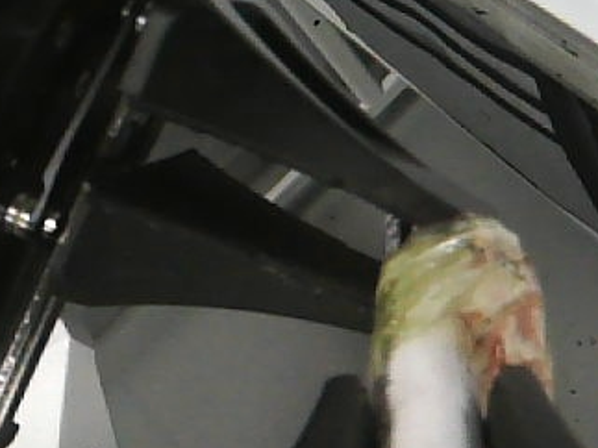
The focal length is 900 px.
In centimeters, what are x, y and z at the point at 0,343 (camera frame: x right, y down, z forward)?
(-5.6, 2.3, 18.5)

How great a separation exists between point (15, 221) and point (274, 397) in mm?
1205

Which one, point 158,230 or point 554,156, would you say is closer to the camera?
point 158,230

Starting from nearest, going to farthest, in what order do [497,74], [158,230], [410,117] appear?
[158,230]
[497,74]
[410,117]

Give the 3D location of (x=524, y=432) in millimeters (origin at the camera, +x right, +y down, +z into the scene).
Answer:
(23, 21, 92)

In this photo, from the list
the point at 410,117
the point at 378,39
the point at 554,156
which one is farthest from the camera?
the point at 410,117

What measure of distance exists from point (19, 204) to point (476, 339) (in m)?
0.089

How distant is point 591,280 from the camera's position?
116.8 centimetres

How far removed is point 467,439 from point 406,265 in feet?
0.166

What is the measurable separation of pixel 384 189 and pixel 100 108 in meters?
0.054

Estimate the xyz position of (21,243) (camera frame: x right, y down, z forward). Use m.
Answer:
(-0.050, 0.003, 0.176)

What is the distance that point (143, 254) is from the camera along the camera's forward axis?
0.582 feet

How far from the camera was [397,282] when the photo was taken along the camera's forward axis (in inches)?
5.40

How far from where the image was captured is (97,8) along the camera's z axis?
0.543 ft

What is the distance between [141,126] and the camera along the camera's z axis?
0.181 metres

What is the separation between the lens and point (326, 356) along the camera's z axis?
1334mm

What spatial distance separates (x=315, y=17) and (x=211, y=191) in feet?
3.466

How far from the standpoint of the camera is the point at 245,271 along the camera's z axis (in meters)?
0.177

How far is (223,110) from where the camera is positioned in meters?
0.166

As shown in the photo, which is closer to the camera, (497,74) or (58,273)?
(58,273)

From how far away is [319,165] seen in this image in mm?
167

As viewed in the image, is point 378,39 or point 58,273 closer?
point 58,273
